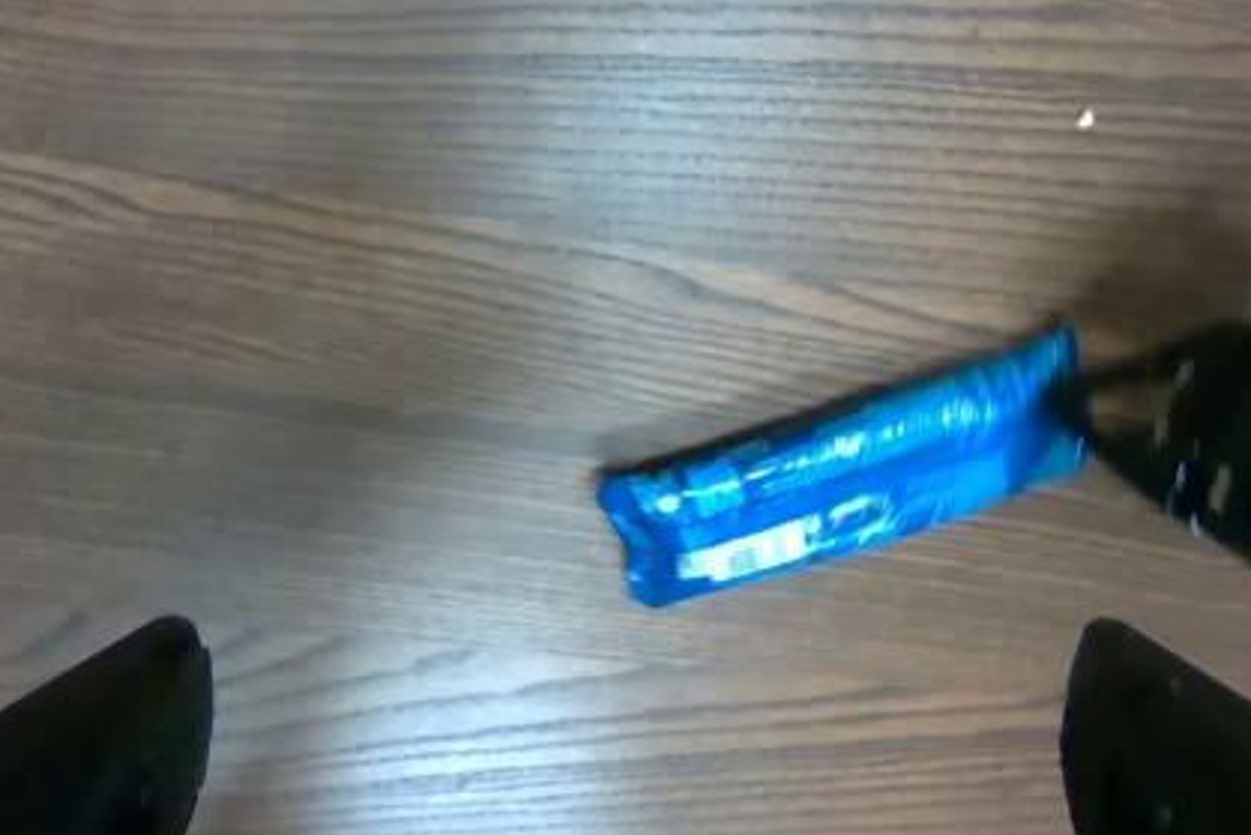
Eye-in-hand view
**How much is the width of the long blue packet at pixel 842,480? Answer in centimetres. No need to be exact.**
6cm

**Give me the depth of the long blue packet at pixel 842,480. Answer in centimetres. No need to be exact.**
37cm

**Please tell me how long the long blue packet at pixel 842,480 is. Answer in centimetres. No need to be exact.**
17cm

